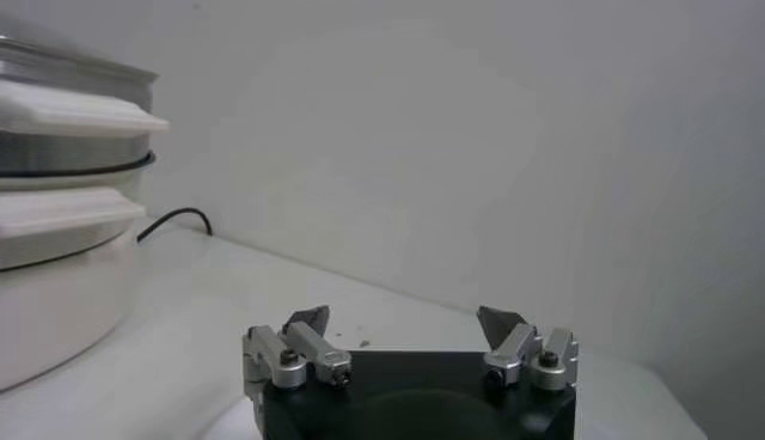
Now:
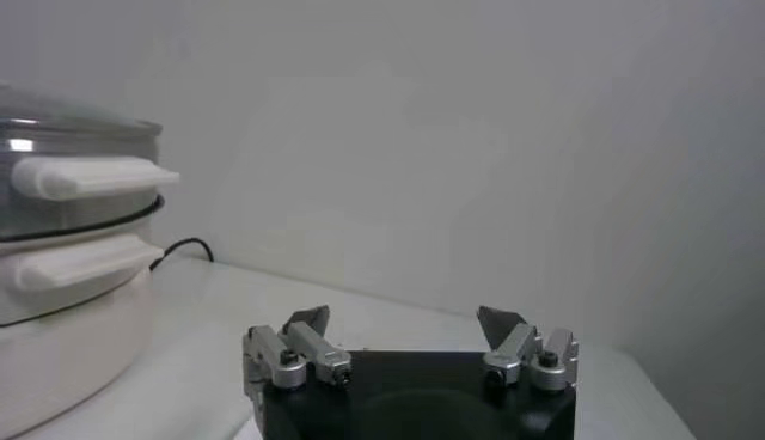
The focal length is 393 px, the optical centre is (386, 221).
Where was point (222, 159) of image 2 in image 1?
[228, 127]
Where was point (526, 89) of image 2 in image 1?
[564, 69]
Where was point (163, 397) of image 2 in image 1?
[137, 375]
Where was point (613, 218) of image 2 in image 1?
[648, 218]
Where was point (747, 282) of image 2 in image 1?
out of view
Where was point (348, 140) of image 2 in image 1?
[364, 114]
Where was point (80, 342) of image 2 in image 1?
[43, 305]
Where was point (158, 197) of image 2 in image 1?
[149, 153]
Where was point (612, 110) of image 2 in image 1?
[658, 98]
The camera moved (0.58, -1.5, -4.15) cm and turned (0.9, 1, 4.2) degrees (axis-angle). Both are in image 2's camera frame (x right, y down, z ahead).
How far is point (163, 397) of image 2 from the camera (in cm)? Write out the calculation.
Match in image 1: (137, 375)
Lens distortion: small
Corrected for the turn = (137, 375) rotated by (-0.9, -1, -4.2) degrees = (138, 402)
Parallax in x = 138 − 163 = -25 px
Pixels from centre = 138 − 386 = -248 px
Depth = (focal length × move right − pixels from centre × move ahead) / parallax = (393 × 0.58 − (-248) × (-4.15)) / (-25) = (227.94 − 1029.2) / (-25) = -801.26 / (-25) = 32.1 cm
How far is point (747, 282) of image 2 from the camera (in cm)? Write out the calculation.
Match in image 1: out of view, so can't triangulate
Estimated depth ≈ 49.2 cm
